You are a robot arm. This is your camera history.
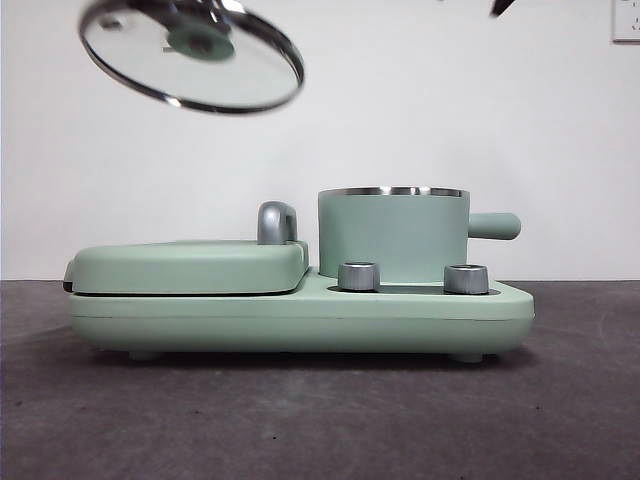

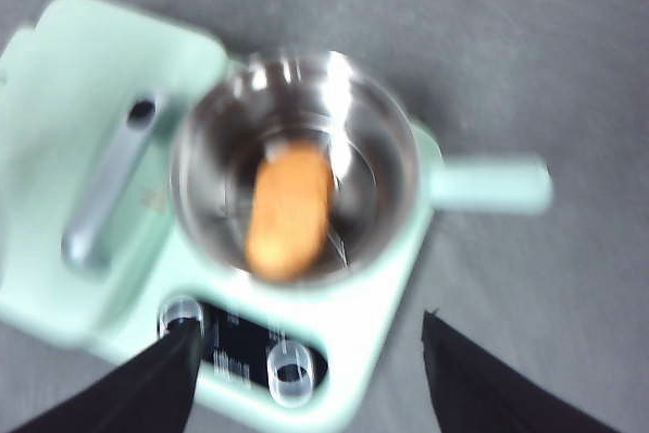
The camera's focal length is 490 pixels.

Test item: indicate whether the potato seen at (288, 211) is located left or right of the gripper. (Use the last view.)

Left

